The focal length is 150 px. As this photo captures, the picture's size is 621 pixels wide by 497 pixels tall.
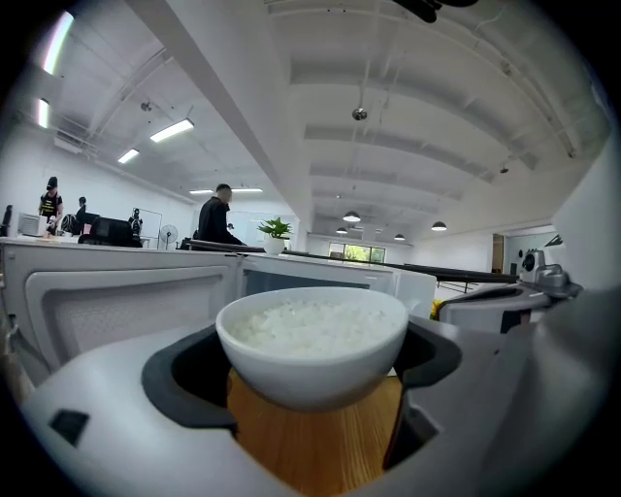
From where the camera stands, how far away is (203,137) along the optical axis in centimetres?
242.6

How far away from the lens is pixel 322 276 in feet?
0.962

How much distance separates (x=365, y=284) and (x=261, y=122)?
74.39 inches

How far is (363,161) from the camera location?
3.513 m

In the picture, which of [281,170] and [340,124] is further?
[340,124]

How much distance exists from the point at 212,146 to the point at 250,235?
2938 millimetres

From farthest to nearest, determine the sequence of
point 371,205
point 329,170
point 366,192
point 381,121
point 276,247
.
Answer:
point 371,205, point 366,192, point 329,170, point 381,121, point 276,247

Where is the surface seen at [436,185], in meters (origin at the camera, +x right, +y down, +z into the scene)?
(4.033, -2.032, 3.645)

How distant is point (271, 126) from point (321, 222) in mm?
5115

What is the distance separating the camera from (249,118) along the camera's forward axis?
42.25 inches

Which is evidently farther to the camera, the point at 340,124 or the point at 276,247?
the point at 340,124

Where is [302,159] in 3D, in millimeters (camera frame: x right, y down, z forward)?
(-206, -2209, 3290)

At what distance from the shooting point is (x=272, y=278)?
0.336 metres

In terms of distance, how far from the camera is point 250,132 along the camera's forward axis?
1189 millimetres

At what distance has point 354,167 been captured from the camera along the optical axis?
379.9 centimetres

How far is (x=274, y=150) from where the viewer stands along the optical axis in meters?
1.767

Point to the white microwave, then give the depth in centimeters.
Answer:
[329,275], 29.3 centimeters

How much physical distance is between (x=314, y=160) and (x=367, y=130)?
1650 mm
